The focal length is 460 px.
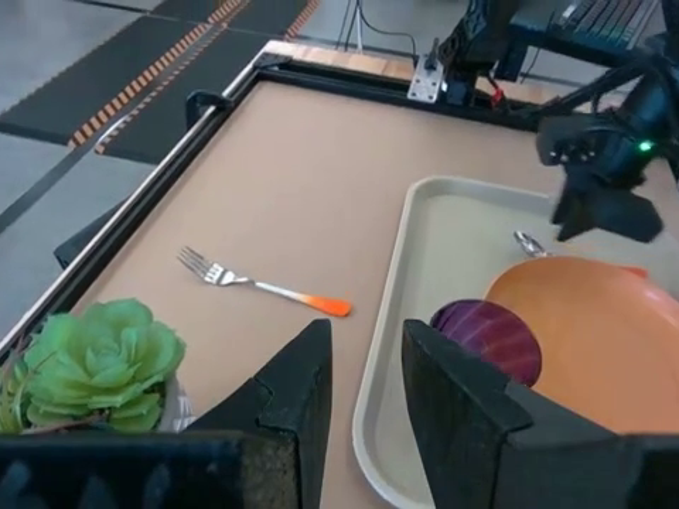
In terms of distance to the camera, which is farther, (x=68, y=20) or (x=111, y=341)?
(x=68, y=20)

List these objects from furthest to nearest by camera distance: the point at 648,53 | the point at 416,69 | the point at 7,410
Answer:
the point at 416,69
the point at 648,53
the point at 7,410

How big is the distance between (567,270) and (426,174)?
0.250m

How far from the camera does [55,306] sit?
48.0 cm

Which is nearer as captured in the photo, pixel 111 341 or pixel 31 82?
pixel 111 341

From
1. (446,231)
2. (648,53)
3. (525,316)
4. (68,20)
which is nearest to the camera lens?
(648,53)

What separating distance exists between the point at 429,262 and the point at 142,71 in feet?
8.213

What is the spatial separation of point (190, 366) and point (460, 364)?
42.5 cm

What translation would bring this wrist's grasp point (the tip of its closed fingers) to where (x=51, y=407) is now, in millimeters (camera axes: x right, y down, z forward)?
(-165, 64, 134)

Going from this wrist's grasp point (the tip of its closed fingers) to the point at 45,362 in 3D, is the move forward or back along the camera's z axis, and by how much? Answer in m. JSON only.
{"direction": "forward", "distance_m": 0.153}

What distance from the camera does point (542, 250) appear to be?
59.3cm

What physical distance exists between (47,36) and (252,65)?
2756 millimetres

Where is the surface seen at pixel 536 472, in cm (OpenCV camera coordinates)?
(2.2, 2.5, 5.2)

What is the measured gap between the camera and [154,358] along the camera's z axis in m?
0.286

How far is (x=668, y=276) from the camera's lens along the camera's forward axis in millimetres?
582

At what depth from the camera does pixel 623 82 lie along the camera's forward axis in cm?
69.6

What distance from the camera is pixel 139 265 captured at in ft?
1.766

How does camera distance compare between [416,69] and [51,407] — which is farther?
[416,69]

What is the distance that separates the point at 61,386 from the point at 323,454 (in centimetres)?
23.0

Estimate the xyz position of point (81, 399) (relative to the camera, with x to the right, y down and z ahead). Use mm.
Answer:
(-146, 82, 252)

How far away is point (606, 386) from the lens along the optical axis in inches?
17.95

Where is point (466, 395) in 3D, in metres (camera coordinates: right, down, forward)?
(0.019, 0.021, 0.069)

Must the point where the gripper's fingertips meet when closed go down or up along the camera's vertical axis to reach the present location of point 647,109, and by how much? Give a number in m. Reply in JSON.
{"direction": "up", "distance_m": 0.150}

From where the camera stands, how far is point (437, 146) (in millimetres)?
739

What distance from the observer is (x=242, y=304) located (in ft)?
1.679

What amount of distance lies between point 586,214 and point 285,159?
416 mm

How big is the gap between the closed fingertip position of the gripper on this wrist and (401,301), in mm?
425
